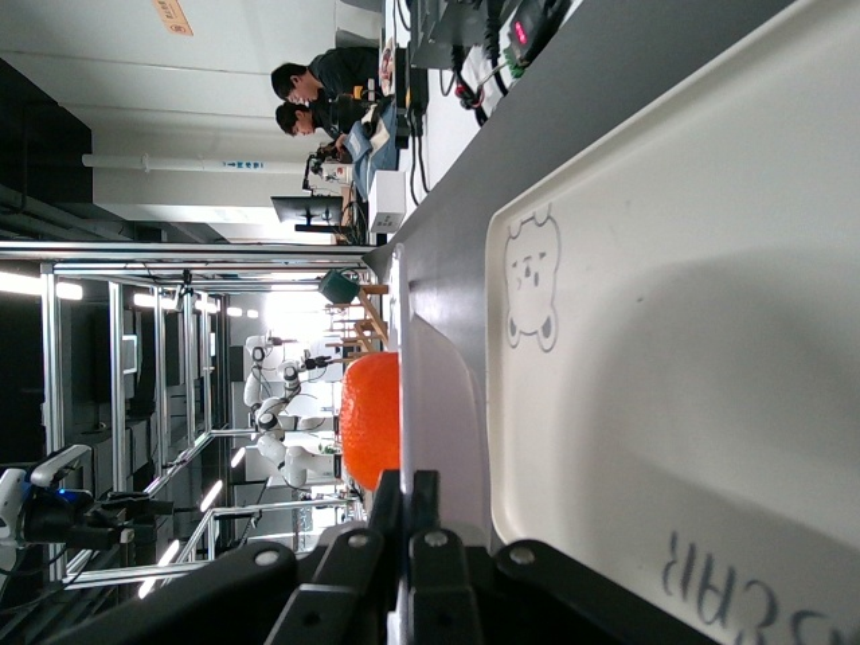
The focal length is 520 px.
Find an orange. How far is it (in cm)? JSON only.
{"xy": [371, 379], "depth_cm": 21.7}
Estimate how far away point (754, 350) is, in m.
0.176
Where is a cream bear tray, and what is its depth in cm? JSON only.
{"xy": [673, 278], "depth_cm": 21.9}
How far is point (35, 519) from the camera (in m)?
0.727
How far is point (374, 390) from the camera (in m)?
0.213
